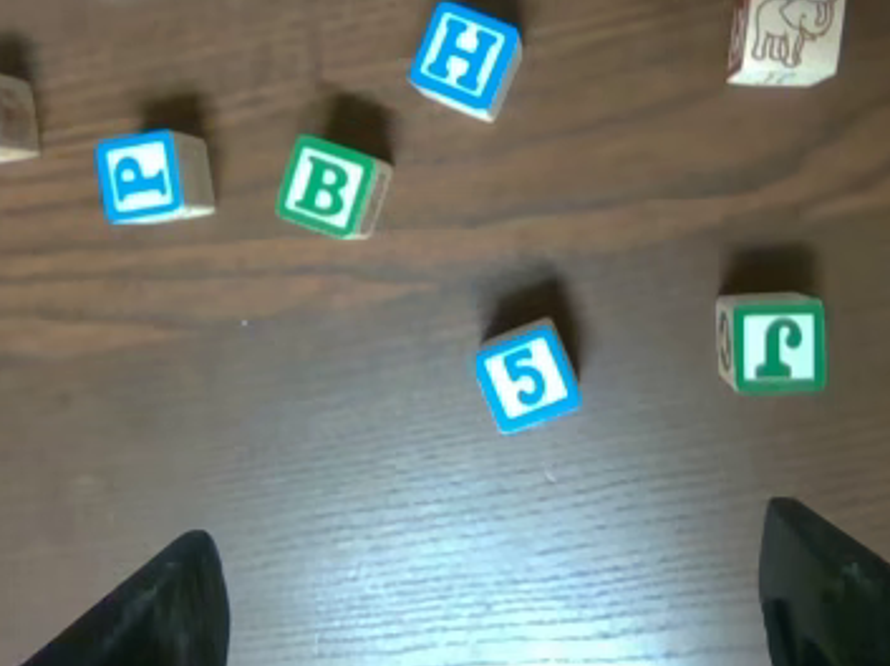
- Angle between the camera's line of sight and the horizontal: 80°
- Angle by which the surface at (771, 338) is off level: 1°
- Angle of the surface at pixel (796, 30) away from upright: 89°
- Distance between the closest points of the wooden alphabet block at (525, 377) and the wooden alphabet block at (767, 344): 4.9 centimeters
